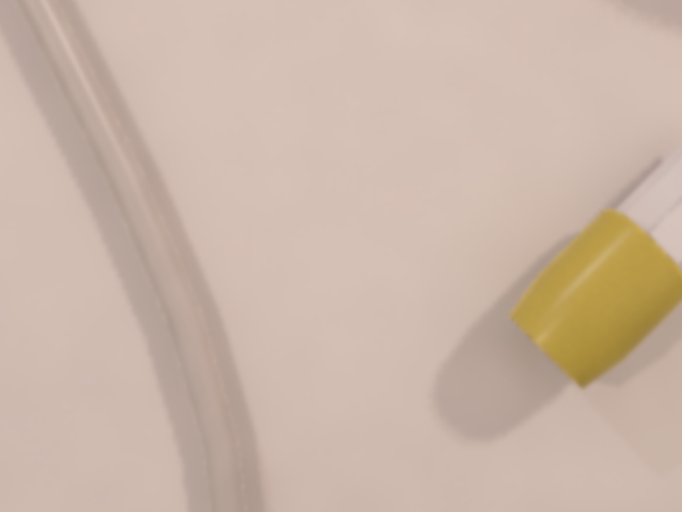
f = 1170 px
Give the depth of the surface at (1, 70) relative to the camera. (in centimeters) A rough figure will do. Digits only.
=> 15
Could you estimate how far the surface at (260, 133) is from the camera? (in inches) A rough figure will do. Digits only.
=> 6
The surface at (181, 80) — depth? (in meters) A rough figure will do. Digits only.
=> 0.15
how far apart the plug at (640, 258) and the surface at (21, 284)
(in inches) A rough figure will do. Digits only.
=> 3
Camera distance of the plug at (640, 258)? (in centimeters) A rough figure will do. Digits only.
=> 13
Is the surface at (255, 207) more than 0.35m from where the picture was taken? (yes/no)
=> No.
